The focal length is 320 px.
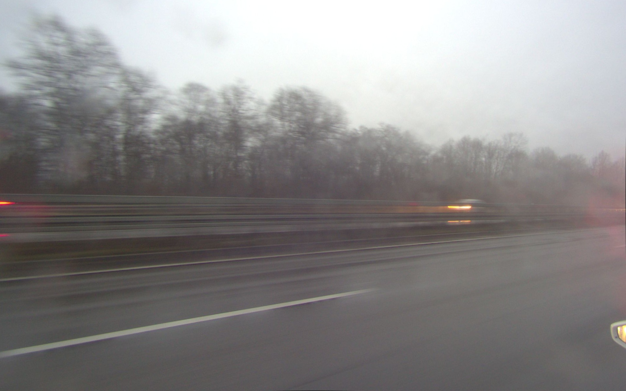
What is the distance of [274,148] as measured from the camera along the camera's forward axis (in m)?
44.2

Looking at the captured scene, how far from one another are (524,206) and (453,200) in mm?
6846

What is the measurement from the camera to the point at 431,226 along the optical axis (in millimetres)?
13782

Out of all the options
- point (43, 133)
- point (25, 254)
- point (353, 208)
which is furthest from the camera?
point (43, 133)

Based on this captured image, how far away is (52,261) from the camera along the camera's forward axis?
6650mm

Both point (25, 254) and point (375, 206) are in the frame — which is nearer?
point (25, 254)

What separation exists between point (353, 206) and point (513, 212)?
10.9 m

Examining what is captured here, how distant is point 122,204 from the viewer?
326 inches

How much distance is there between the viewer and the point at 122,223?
8059 millimetres

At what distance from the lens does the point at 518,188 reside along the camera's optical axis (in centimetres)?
6434

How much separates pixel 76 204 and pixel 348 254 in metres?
6.77

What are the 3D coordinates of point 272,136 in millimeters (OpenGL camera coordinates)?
(-4777, 6672, -36009)

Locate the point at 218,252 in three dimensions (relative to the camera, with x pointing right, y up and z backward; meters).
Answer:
(-2.51, -1.36, -8.35)

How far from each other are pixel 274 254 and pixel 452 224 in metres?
10.1

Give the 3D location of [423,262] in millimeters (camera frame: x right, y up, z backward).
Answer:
(2542, -1464, -7572)

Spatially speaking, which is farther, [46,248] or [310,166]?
[310,166]

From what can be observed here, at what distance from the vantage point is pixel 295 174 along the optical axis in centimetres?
5805

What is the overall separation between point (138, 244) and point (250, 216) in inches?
123

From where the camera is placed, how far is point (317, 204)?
1119 cm

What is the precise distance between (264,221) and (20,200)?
5.80 metres

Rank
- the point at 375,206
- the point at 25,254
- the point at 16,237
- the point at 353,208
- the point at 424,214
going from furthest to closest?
the point at 424,214 > the point at 375,206 > the point at 353,208 > the point at 16,237 > the point at 25,254

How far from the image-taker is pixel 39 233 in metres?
7.21

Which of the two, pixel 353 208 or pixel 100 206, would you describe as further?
pixel 353 208
